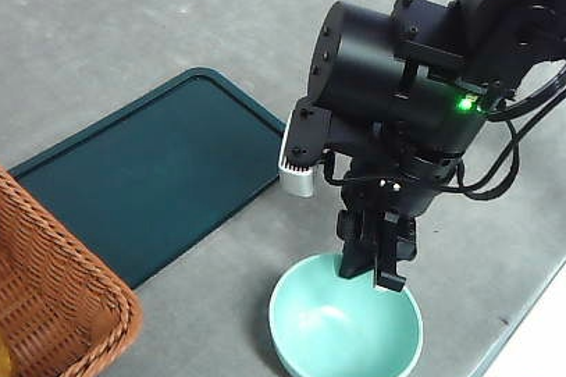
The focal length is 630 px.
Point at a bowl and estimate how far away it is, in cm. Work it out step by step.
Pixel: (346, 337)
Edge pixels: (272, 296), (412, 367)
Span in the image = sqrt((412 - 272)**2 + (367 - 296)**2) = 157 px
Real span ~ 12.2 cm
Depth = focal length * real span / span in the image = 630 * 12.2 / 157 = 49.0 cm
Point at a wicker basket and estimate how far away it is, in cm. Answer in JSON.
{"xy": [68, 316], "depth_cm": 49.0}
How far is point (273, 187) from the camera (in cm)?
61.4
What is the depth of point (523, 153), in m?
0.70
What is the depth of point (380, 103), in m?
0.39
